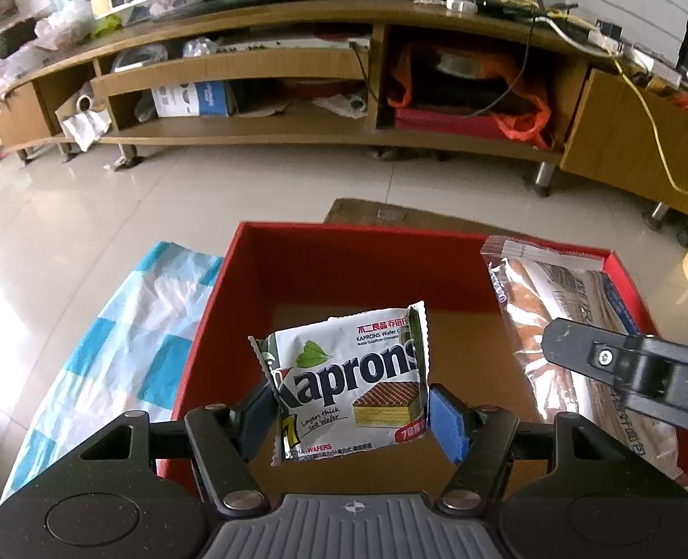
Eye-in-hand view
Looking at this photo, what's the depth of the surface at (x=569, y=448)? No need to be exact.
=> 3 in.
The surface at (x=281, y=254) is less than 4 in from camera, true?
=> No.
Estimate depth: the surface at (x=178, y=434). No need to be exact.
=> 3 in.
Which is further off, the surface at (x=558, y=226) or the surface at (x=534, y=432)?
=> The surface at (x=558, y=226).
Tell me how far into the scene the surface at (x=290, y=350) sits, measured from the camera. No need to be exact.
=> 5 in.
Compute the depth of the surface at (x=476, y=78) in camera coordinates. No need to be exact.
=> 26 in.
